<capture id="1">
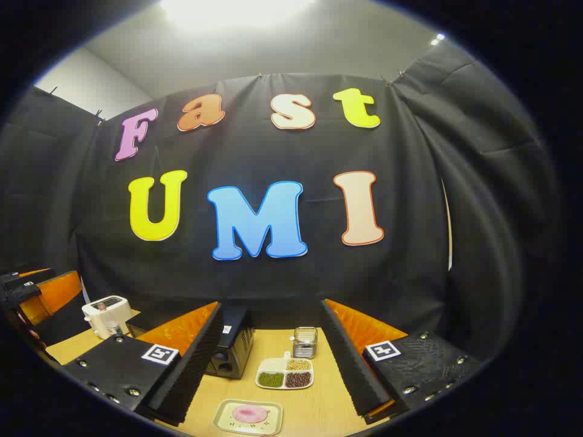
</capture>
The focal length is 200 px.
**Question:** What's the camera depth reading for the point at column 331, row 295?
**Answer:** 0.662 metres

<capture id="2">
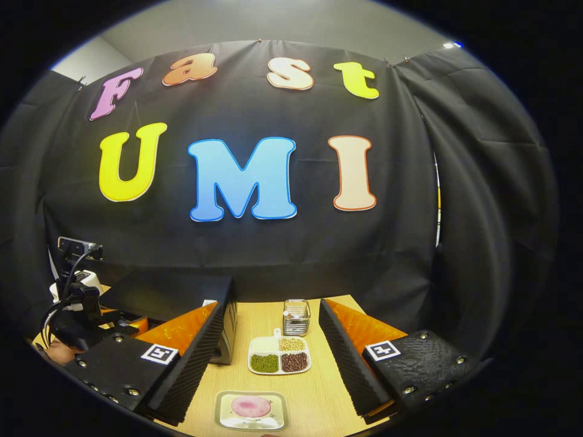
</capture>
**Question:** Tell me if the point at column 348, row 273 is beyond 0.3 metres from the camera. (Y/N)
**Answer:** Y

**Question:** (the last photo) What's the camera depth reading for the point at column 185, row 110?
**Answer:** 0.495 metres

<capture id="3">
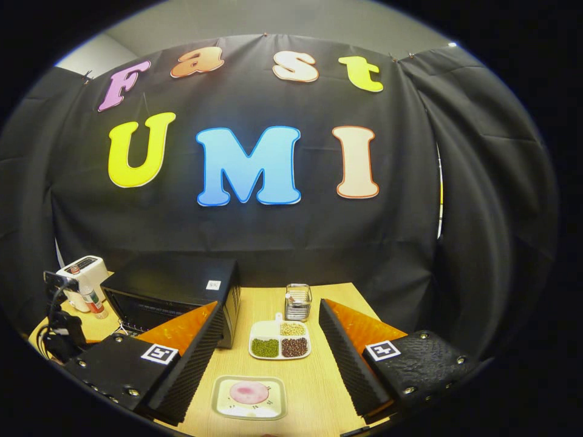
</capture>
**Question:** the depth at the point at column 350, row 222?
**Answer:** 0.673 metres

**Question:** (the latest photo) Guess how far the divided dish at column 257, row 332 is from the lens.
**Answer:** 0.423 metres

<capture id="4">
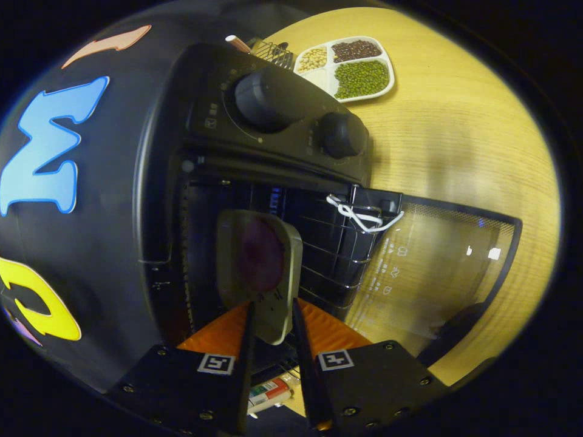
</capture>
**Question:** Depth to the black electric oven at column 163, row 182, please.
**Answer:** 0.057 metres

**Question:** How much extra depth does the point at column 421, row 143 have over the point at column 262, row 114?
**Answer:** 0.073 metres

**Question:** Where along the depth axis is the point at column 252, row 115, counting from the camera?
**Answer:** 0.072 metres

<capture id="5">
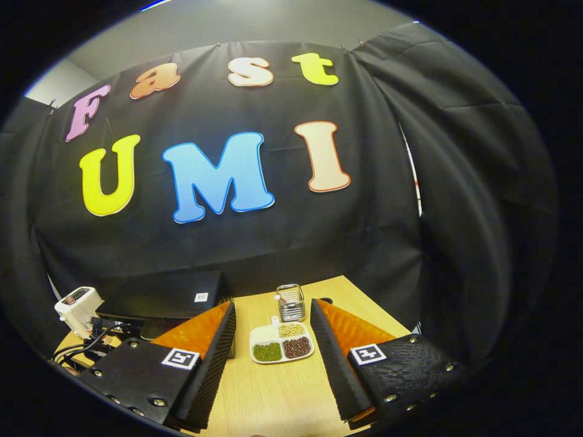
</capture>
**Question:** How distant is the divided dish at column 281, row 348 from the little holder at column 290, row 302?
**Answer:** 0.156 metres

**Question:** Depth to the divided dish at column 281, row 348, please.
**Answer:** 0.375 metres

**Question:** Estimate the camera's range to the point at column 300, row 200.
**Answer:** 0.659 metres

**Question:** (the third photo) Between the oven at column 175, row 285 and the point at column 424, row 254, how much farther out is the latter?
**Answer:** 0.319 metres

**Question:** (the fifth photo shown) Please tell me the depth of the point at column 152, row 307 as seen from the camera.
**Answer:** 0.305 metres

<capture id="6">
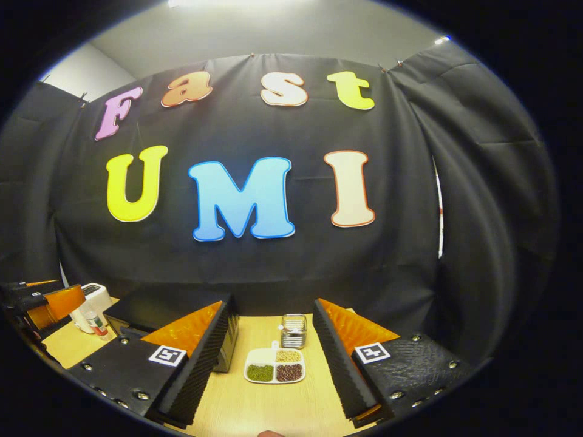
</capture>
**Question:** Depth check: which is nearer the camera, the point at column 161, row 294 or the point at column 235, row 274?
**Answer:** the point at column 161, row 294

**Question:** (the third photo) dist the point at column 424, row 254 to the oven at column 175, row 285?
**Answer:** 0.890 metres

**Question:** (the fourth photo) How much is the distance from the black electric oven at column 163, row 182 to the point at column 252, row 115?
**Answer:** 0.049 metres

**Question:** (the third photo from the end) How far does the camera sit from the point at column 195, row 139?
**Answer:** 0.062 metres

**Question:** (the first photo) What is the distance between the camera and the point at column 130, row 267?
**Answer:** 0.611 metres

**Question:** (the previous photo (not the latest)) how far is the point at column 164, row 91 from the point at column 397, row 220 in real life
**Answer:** 1.090 metres

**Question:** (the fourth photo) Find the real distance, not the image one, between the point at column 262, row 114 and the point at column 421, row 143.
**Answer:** 0.161 metres

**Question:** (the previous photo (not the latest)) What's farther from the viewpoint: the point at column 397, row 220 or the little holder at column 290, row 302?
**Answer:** the point at column 397, row 220

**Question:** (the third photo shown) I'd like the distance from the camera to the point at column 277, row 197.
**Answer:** 0.619 metres

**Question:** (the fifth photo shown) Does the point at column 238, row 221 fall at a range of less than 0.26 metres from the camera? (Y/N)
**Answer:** N

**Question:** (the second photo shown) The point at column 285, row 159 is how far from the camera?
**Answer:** 0.586 metres

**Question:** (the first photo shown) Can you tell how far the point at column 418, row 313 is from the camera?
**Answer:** 0.607 metres

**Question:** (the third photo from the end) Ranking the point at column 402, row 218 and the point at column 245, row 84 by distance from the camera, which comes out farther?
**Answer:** the point at column 402, row 218

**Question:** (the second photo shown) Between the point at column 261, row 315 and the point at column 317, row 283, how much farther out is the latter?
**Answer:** 0.106 metres

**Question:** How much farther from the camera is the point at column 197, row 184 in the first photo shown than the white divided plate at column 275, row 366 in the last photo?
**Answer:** 0.299 metres

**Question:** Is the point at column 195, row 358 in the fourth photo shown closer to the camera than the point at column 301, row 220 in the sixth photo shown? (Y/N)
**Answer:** Y

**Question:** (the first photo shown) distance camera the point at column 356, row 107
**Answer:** 0.700 metres

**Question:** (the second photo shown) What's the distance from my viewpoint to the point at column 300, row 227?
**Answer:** 0.628 metres

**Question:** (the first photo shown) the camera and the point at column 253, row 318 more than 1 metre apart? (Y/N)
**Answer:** N

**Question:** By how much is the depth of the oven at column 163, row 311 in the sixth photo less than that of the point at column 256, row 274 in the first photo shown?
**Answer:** 0.300 metres

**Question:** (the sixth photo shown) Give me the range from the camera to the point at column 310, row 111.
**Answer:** 0.615 metres

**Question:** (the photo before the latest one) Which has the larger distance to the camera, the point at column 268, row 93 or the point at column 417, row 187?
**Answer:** the point at column 417, row 187

